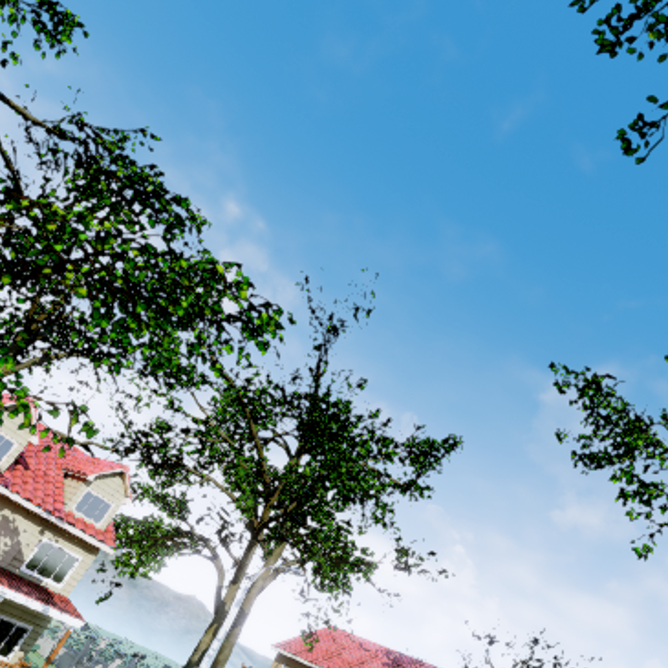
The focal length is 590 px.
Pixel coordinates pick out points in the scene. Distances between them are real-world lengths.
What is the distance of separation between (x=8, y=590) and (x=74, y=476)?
18.5ft

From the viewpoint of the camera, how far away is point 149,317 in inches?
287

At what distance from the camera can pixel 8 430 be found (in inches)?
957

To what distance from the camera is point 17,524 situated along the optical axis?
80.3ft

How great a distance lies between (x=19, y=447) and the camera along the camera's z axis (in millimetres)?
24559

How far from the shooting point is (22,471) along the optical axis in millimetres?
25156

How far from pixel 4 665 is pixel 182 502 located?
15738 mm

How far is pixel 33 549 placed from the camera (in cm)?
2486

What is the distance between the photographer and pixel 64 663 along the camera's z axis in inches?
1516

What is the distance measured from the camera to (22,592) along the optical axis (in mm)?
22734

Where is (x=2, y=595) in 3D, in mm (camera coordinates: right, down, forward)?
(-11569, 9473, 22168)

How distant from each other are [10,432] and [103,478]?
431 cm

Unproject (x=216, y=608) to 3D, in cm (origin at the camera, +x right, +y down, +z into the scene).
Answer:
(-587, 1445, 3073)

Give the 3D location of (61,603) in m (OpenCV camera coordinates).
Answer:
(-10.66, 10.91, 24.51)

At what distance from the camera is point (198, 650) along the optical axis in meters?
29.4

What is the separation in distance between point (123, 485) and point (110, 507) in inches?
41.4
